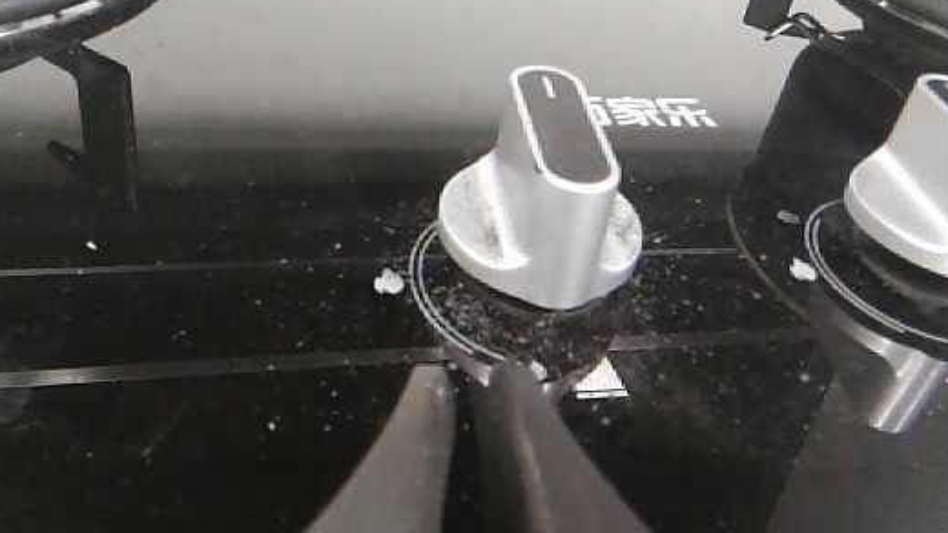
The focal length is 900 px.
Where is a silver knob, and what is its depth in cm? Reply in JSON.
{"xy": [536, 219], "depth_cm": 16.8}
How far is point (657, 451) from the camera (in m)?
0.163
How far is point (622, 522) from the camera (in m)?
0.077
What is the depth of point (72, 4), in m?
0.262
